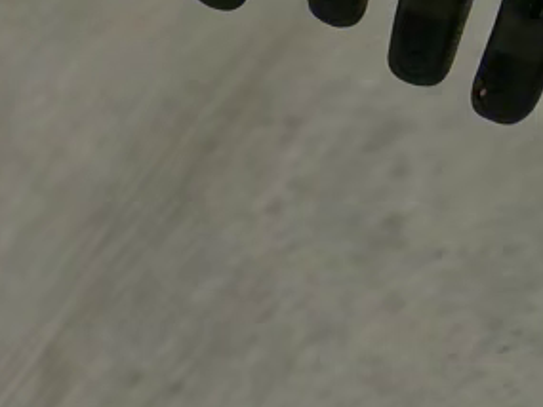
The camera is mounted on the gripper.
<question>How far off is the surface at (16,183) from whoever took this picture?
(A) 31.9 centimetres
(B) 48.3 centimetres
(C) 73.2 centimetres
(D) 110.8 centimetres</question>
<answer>(C)</answer>
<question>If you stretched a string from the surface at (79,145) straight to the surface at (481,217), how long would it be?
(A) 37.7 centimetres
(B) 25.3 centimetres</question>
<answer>(A)</answer>
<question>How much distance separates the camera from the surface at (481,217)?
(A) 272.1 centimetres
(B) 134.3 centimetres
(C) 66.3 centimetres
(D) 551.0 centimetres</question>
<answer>(C)</answer>
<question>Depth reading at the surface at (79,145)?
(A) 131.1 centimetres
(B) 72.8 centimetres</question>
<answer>(B)</answer>
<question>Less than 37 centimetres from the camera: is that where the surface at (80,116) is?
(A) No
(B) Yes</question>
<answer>(A)</answer>
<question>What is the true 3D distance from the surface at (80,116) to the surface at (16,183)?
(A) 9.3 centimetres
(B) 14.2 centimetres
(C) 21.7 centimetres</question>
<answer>(A)</answer>
